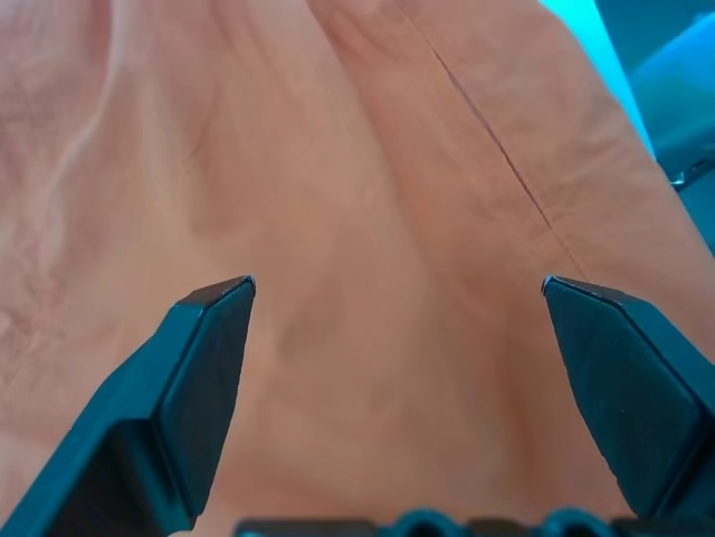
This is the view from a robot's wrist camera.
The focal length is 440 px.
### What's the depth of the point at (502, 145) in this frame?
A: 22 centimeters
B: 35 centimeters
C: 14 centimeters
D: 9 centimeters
C: 14 centimeters

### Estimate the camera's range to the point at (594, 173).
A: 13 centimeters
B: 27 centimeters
A: 13 centimeters

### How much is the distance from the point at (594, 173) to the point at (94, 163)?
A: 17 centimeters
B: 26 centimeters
A: 17 centimeters

